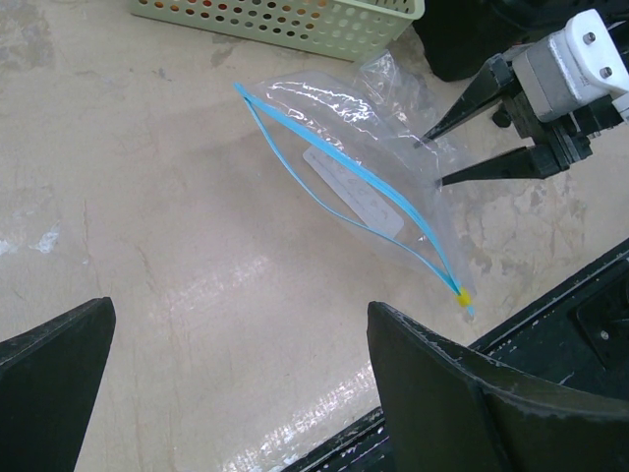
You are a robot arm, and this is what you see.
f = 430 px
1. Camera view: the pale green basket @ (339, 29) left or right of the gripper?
right
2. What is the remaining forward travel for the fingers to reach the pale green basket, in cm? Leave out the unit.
36.0
